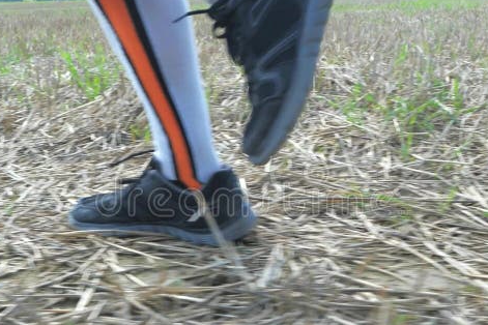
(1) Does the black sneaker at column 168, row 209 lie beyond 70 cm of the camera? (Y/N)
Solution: Y
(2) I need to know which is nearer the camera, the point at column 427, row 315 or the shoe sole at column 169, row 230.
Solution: the point at column 427, row 315
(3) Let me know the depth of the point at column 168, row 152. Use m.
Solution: 1.252 m
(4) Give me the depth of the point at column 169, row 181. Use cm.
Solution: 128.4 cm
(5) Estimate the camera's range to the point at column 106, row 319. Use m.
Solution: 1.069 m
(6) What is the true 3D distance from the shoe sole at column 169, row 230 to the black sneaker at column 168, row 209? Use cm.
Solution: 3.7 cm
